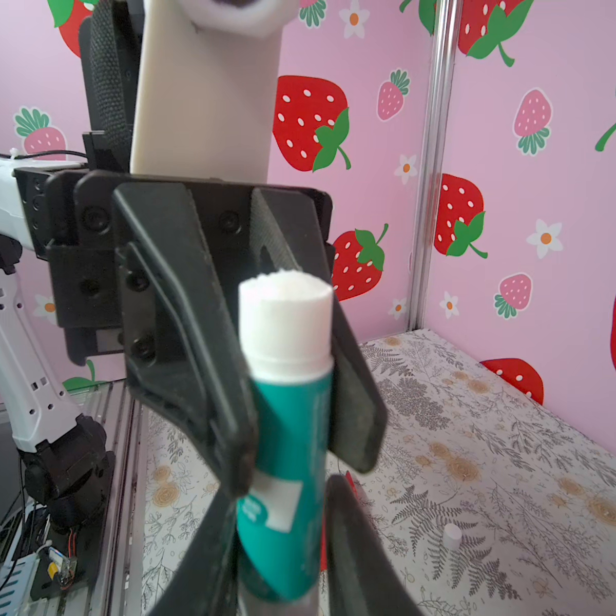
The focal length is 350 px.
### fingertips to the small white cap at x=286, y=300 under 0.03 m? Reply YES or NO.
NO

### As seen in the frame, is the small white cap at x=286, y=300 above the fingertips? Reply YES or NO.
YES

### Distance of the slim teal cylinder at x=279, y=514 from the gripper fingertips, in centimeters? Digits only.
2.8

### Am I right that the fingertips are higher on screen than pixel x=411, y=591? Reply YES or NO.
YES

